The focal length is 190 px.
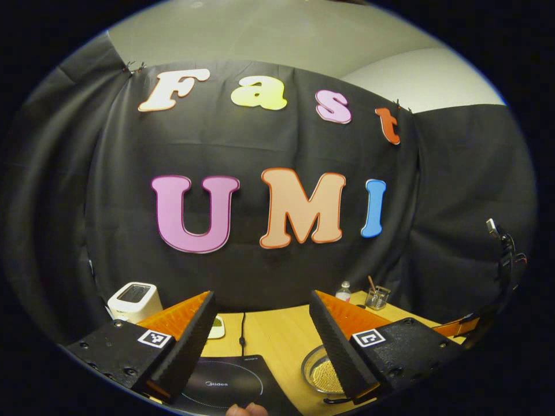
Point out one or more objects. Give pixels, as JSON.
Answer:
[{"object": "cooktop", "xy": [233, 384]}, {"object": "pot", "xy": [318, 372]}]

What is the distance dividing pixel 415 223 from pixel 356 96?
85.8cm

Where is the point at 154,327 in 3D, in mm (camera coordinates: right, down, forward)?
(-68, 78, 66)

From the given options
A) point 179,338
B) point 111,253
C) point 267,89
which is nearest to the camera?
point 179,338

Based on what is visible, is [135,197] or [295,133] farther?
[295,133]

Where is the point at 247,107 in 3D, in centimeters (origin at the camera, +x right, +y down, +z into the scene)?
(-10.2, -42.6, 58.4)

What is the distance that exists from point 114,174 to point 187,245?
0.415m

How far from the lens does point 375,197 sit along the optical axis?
0.738 m

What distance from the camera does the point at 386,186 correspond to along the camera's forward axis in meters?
0.768

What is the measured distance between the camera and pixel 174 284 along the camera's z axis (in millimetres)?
545

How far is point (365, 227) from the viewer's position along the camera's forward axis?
0.737 metres

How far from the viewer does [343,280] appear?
0.760m

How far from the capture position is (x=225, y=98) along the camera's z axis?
1.851 ft

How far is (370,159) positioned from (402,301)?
1.011 meters

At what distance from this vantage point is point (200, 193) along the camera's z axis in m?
0.550

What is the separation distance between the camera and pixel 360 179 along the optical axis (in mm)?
710

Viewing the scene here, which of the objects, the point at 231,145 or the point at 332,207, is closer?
the point at 231,145

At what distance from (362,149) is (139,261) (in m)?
1.033
